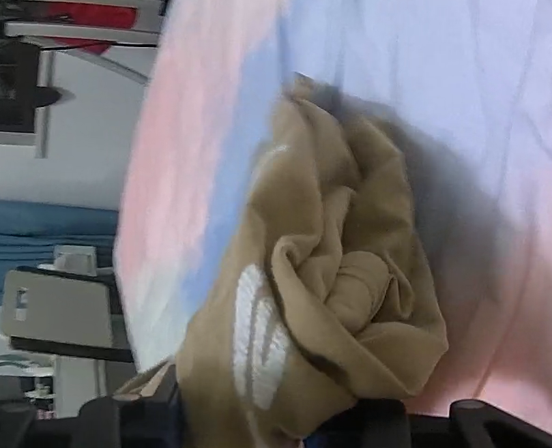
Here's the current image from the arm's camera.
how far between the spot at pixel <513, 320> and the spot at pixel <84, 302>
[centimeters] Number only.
156.4
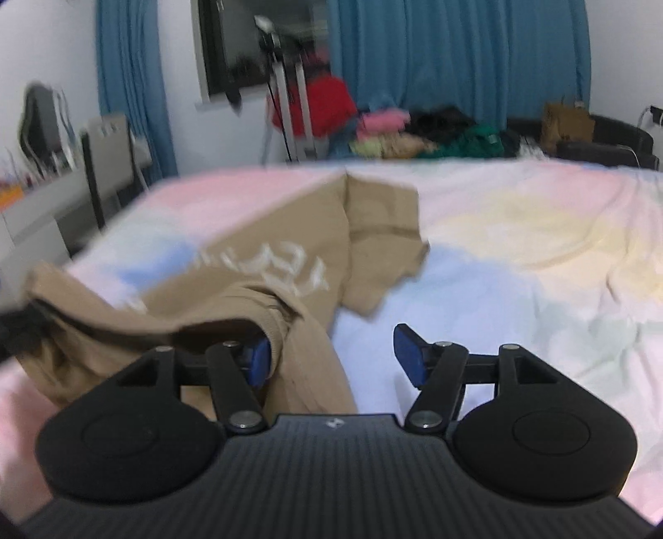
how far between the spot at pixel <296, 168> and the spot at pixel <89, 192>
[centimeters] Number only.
113.9
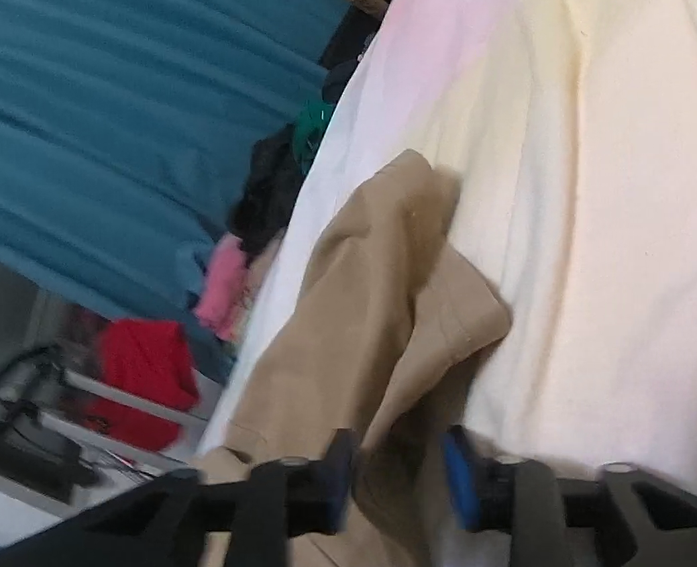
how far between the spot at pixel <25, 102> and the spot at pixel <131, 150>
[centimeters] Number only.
42.2
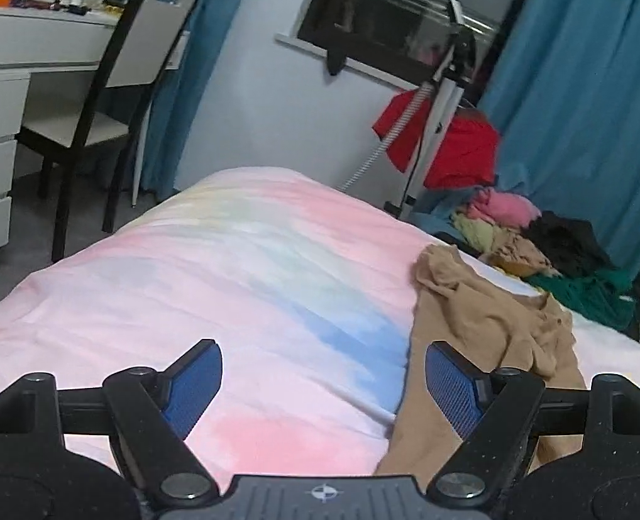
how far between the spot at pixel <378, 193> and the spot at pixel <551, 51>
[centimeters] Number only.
88.2
